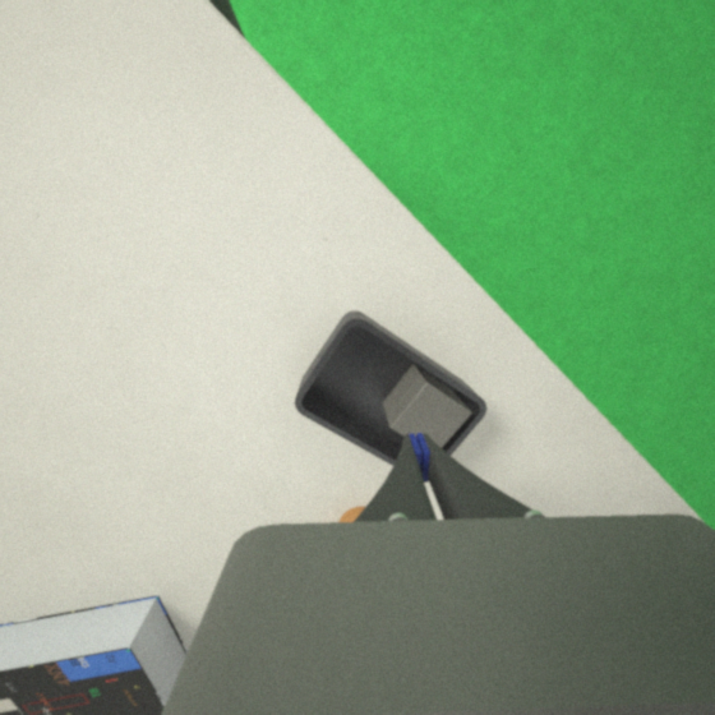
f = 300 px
Of the pair the cube at x=424, y=407 and the book at x=91, y=660, the one farther out is the book.
Measured in 3D, the distance from point x=253, y=455 to the cube at x=424, y=407 is 12.3cm.
The tray at x=368, y=386 lies at a distance from point x=189, y=460 of about 13.2cm.
The estimated depth of point x=571, y=429 from the camera is 21.6cm.
In camera coordinates, the tray at x=368, y=386 has a depth of 19.5cm.
Point x=501, y=451 sits 21.8cm from the camera.
The photo places point x=253, y=455 at a depth of 20.8cm.
